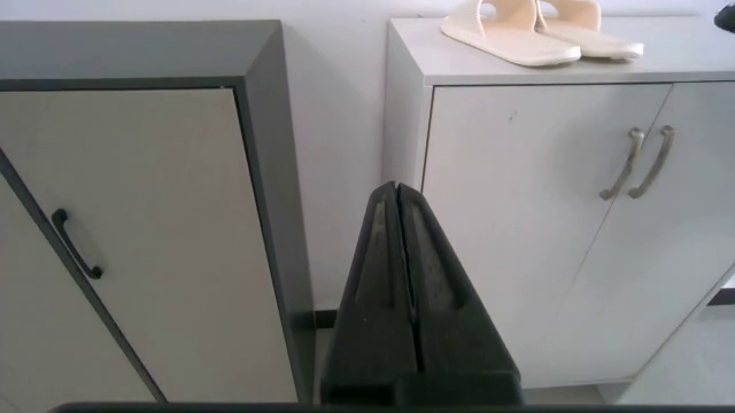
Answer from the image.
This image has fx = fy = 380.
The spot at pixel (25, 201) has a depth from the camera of 0.354 metres.
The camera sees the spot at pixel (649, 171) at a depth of 0.387 metres.
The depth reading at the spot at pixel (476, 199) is 0.412 metres.
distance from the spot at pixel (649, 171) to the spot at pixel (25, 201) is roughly 0.617 metres
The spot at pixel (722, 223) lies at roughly 0.453 metres from the camera.
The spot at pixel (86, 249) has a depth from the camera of 0.398 metres.
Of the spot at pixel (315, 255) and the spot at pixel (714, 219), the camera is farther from the spot at pixel (315, 255).
